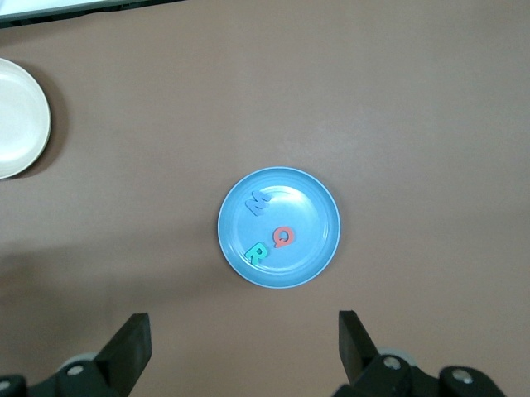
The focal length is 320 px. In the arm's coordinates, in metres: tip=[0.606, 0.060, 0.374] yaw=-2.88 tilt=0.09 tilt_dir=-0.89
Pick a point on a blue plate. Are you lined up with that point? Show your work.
Blue plate: pixel (278, 225)
Where the gripper would land: (266, 227)
Error right in the image: about 0.021 m
Error up in the image: about 0.004 m
Image right, in the arm's axes = (cos(yaw), sin(yaw)) = (cos(-2.88), sin(-2.88)) = (-0.966, -0.259)
Image up, in the arm's axes = (-sin(yaw), cos(yaw)) = (0.259, -0.966)
Move = error right * image right + error up * image up = 0.021 * (-0.966, -0.259) + 0.004 * (0.259, -0.966) = (-0.019, -0.009) m
New position = tip + move = (0.606, 0.060) + (-0.019, -0.009) = (0.587, 0.051) m
Distance to move = sqrt((-0.019)^2 + (-0.009)^2) = 0.021 m
Lined up (within 0.02 m)? 0.021 >= 0.02, so no
